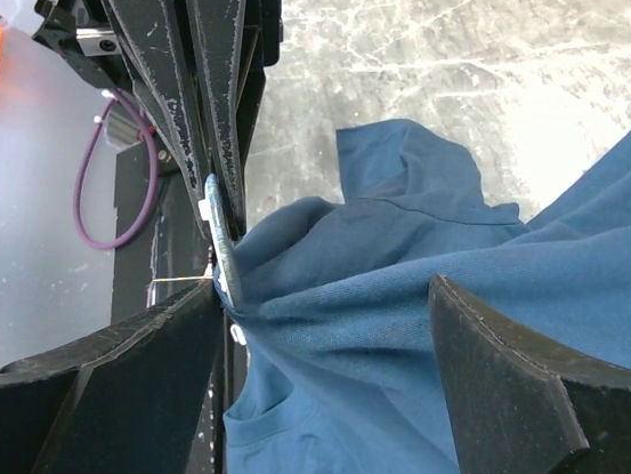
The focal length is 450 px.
Camera-to-spot at pixel 86,305 range?
18.2 inches.
Camera-to-spot at pixel 79,225 range?
19.5 inches.
Camera-to-spot at pixel 105,406 range?
3.1 inches.
Camera-to-spot at pixel 553,26 range?
12.5 inches.
